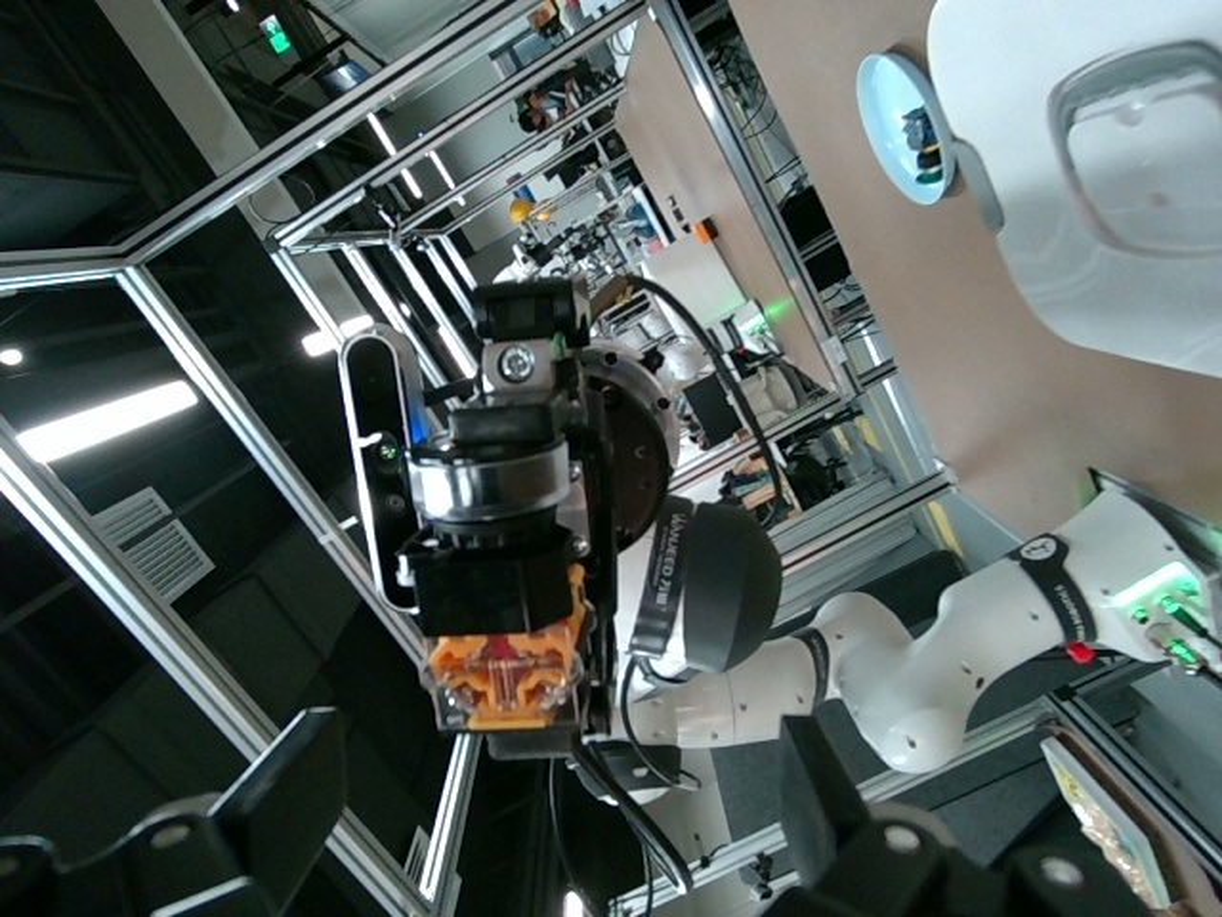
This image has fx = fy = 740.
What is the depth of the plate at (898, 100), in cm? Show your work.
True size ≈ 18.0 cm
Edges: (877, 55), (936, 202)
Apparent size = √((936 − 877)² + (202 − 55)²) = 158 px
Distance from the camera = focal length × true size ÷ apparent size = 740 × 18.0 ÷ 158 = 84.3 cm
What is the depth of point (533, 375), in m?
0.159
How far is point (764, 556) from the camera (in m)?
0.358
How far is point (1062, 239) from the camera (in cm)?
42.7
